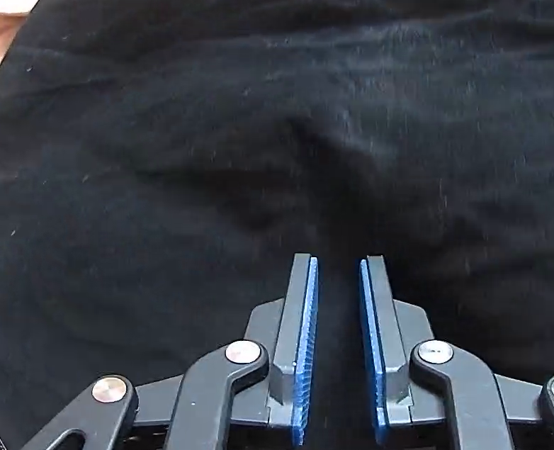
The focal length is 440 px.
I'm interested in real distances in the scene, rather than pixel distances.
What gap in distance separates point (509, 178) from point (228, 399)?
0.384 feet

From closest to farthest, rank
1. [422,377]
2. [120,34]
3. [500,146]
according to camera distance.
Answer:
[422,377] → [500,146] → [120,34]

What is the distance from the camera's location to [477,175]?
142 mm

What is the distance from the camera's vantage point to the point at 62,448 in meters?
0.068

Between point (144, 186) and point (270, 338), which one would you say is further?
point (144, 186)

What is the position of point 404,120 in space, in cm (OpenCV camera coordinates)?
(4.6, -3.7, 15.3)

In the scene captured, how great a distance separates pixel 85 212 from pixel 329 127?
0.118 meters

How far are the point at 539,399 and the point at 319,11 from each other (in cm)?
17.5

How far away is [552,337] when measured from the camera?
0.401ft

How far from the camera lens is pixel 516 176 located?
0.138 m

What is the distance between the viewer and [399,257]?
14.7 centimetres

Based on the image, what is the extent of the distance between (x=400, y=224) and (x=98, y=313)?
0.130m

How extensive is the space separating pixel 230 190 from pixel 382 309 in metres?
0.090

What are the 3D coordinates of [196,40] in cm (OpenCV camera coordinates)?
(-4.2, -8.9, 20.4)

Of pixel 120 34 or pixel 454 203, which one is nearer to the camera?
pixel 454 203

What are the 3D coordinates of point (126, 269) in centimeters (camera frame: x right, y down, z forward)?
(-6.4, 2.0, 18.1)

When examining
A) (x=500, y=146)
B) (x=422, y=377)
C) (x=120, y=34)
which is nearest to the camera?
(x=422, y=377)

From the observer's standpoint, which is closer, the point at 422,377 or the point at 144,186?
the point at 422,377

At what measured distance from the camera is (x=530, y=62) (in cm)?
15.1

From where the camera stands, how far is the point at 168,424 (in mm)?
76

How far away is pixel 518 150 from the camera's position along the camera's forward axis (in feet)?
0.458

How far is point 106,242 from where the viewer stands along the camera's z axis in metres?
0.186
